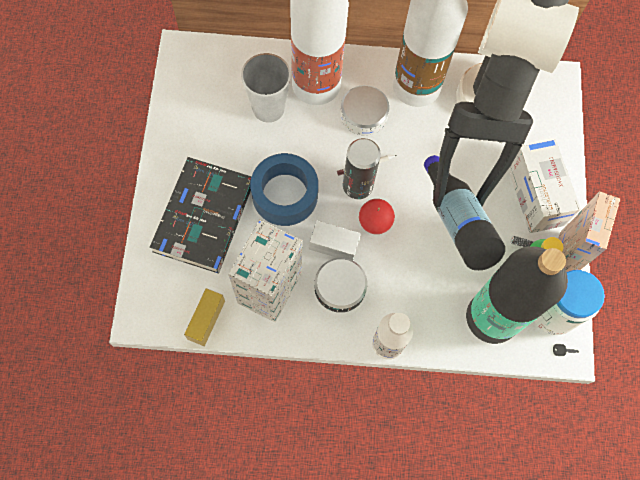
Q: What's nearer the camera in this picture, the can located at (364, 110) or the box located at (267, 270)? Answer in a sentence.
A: The box is closer to the camera.
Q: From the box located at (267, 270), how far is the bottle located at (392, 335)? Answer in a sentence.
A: It's about 20.3 cm.
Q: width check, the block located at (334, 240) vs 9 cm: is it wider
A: Nope.
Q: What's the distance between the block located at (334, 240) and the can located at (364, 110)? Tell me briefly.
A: roughly 24.7 cm
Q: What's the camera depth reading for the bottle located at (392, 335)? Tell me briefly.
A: 107.9 cm or so.
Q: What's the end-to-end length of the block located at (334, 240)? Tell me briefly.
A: 7.5 cm end to end.
